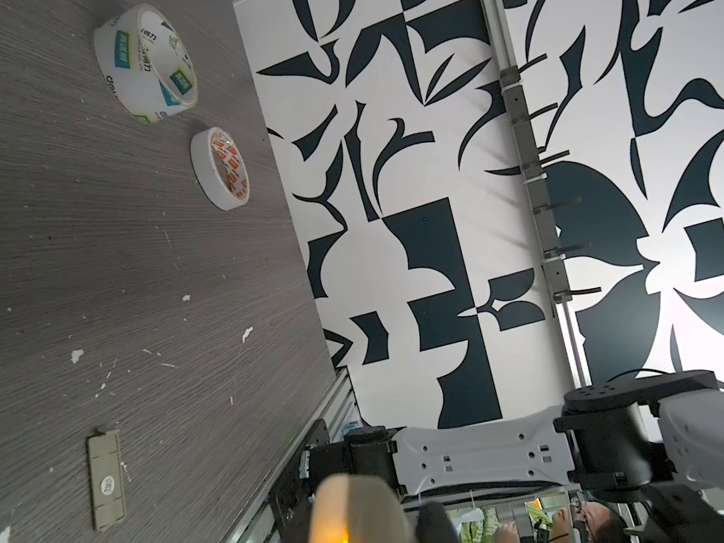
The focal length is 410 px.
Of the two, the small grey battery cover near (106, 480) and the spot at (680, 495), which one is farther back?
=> The small grey battery cover near (106, 480)
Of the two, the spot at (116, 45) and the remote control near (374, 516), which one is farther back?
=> The spot at (116, 45)
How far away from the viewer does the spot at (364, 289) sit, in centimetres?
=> 83.6cm
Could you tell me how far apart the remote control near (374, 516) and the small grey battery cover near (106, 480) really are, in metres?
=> 0.286m
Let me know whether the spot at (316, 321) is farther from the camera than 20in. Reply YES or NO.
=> YES
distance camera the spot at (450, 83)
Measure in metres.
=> 0.774m
